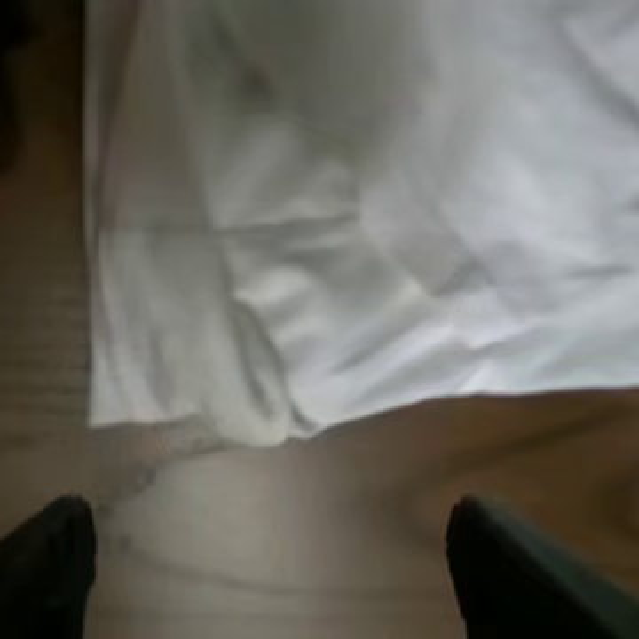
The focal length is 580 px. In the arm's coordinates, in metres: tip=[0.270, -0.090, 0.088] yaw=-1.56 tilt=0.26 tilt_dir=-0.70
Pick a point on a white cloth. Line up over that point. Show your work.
White cloth: at (444, 197)
Where the gripper would land: (217, 344)
Error right in the image ≈ 0.075 m
Error up in the image ≈ 0.047 m
Image right, in the arm's axes = (cos(yaw), sin(yaw)) = (cos(-1.56), sin(-1.56)) = (0.011, -1.000)
Image up, in the arm's axes = (-sin(yaw), cos(yaw)) = (1.000, 0.011)
Move = error right × image right + error up × image up = 0.075 × (0.011, -1.000) + 0.047 × (1.000, 0.011) = (0.048, -0.074) m
Goal = tip + move = (0.270, -0.090) + (0.048, -0.074) = (0.318, -0.164) m
Length of the move = √(0.048² + (-0.074)²) = 0.088 m
Lined up before the move (within 0.02 m)? 0.088 ≥ 0.02, so no
